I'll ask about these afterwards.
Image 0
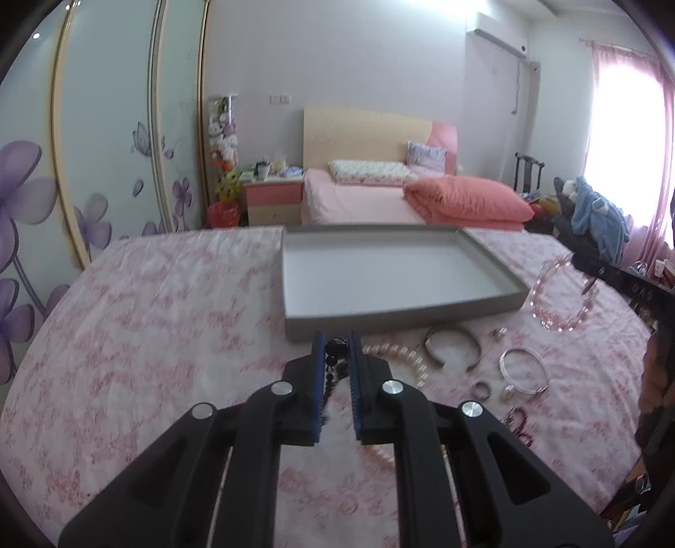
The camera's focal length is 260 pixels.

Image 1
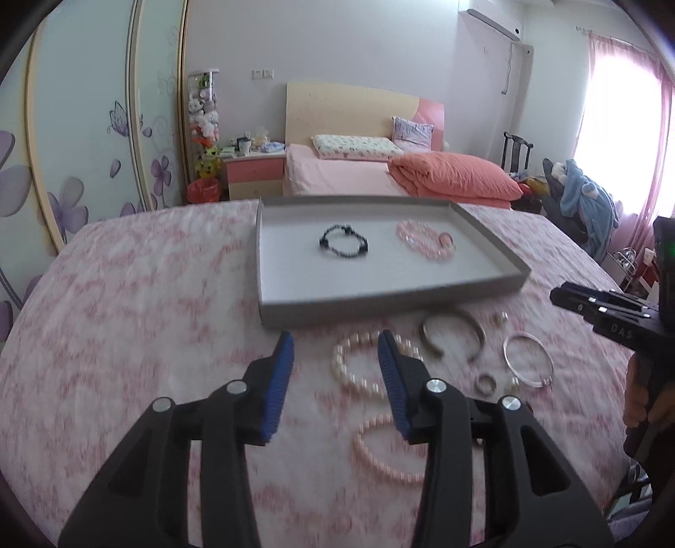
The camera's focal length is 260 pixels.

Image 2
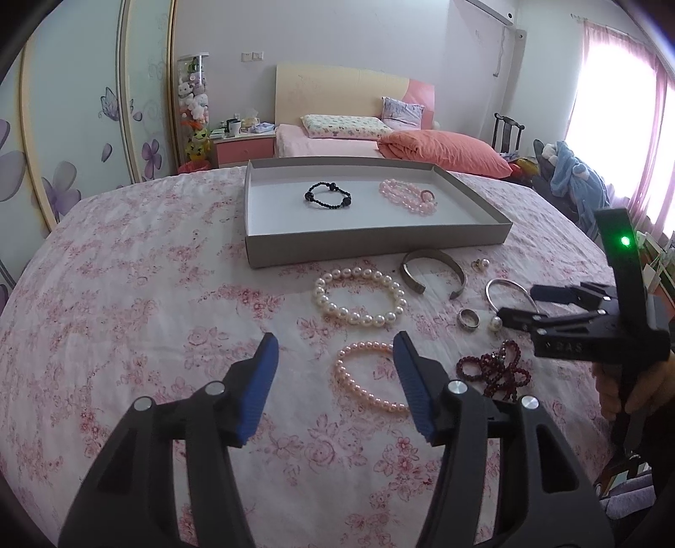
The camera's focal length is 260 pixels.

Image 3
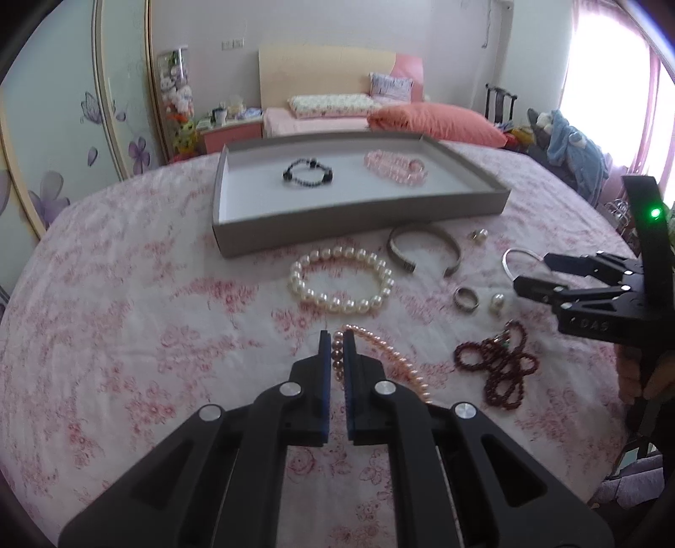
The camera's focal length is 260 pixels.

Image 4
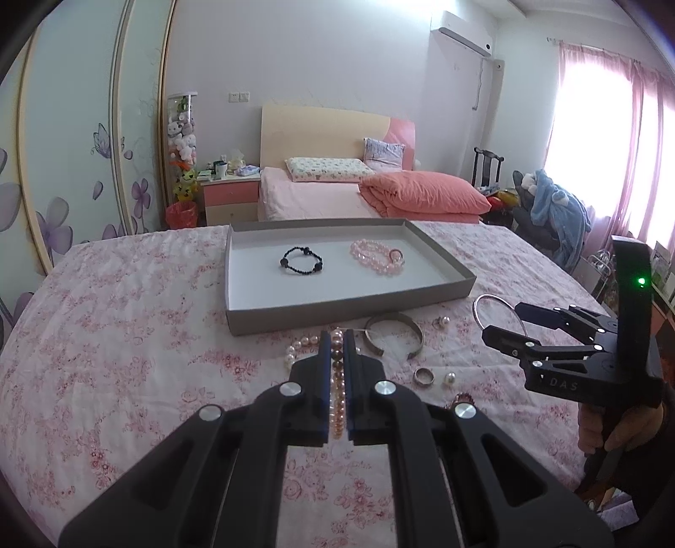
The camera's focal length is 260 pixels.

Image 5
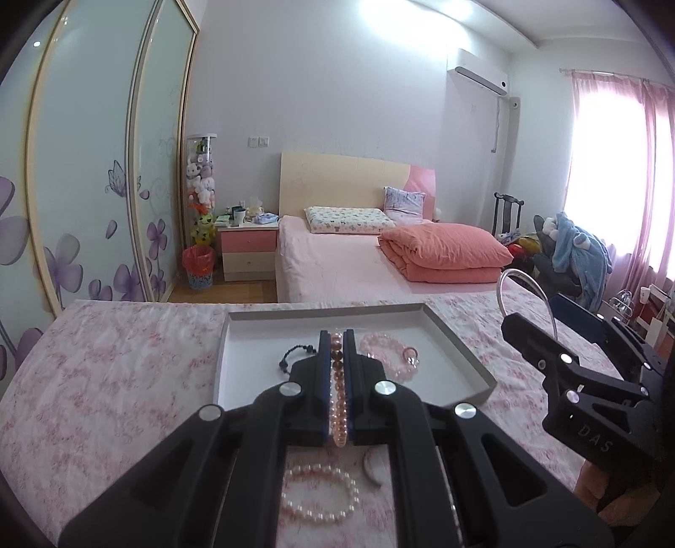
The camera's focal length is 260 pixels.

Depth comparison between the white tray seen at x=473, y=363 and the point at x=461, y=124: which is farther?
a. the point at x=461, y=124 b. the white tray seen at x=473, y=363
a
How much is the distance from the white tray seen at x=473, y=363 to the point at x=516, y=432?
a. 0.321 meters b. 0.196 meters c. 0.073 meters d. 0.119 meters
d
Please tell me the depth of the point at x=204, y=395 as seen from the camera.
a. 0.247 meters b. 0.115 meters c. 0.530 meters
a
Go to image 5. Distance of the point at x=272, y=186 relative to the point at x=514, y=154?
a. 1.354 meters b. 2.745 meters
b
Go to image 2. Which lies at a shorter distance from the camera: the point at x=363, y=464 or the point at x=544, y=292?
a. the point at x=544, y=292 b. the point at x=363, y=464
b
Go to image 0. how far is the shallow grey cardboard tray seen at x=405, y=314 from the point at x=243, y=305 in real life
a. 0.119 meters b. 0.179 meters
b
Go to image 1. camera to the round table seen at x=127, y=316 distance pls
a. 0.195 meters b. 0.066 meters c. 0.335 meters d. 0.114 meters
a
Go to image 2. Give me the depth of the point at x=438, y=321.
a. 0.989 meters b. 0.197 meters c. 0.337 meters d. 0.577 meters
b
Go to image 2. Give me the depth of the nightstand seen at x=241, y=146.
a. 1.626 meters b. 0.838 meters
a
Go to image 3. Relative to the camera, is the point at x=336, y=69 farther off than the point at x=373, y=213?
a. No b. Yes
b
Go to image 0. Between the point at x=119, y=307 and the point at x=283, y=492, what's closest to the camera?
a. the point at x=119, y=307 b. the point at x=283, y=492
b
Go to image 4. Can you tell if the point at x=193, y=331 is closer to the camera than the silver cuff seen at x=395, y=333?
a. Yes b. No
a
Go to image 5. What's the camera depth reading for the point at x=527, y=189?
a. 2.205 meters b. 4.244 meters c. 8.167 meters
a
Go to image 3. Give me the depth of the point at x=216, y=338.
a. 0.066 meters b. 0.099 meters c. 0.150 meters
c
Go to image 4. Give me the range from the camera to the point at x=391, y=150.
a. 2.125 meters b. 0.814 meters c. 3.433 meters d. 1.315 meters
a
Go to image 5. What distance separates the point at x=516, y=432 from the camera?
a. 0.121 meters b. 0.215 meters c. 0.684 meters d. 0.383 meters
b
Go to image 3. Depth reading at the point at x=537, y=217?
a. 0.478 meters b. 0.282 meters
b
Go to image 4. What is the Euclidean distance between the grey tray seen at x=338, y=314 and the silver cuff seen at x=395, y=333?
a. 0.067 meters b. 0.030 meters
a
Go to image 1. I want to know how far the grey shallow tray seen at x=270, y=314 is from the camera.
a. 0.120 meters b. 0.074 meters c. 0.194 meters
c
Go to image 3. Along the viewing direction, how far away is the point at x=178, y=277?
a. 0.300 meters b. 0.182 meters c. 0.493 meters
b
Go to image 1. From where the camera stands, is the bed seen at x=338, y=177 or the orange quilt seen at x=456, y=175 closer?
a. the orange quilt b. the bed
a
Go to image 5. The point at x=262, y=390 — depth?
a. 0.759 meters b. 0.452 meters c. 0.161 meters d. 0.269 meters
d
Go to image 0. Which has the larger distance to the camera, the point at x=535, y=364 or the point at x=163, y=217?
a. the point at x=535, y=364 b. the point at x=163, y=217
b
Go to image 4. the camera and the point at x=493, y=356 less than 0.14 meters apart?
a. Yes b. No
b
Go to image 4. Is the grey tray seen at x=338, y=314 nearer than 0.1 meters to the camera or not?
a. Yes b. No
b
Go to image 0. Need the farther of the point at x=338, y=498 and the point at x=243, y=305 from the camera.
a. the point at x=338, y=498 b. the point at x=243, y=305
b
